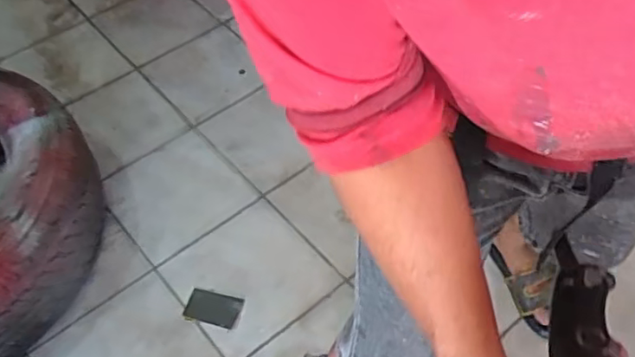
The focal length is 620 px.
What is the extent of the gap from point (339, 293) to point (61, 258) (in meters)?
0.567

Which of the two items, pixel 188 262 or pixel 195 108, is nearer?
pixel 188 262

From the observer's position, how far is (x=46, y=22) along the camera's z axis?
199.8cm

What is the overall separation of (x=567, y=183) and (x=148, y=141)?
126.3 centimetres

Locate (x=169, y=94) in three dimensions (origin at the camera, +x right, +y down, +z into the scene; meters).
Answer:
(-0.414, -0.237, 1.746)

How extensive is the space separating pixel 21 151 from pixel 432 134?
3.440 ft

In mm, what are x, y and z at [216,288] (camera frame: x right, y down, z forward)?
(-216, 235, 1335)

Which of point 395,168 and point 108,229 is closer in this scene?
point 395,168

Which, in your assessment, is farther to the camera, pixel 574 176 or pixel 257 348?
pixel 257 348

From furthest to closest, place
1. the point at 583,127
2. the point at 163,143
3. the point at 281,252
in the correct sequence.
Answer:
the point at 163,143
the point at 281,252
the point at 583,127

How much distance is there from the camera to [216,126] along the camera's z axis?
1.617 meters

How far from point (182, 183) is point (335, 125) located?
1.148m

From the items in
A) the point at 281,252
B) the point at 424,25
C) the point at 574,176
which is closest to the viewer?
the point at 424,25

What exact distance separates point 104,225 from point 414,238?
1139mm

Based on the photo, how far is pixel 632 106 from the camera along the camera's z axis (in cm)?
36.6

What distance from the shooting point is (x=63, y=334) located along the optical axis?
1.283 metres

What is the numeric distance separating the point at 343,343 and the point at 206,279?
652 mm

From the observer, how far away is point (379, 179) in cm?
41.3

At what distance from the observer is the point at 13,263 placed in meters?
1.132

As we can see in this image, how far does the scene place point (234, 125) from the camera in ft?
5.303

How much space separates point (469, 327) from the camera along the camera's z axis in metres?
0.414

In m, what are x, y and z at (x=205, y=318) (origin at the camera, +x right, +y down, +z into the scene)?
(-0.231, 0.288, 1.284)

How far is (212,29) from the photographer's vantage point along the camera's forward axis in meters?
1.856
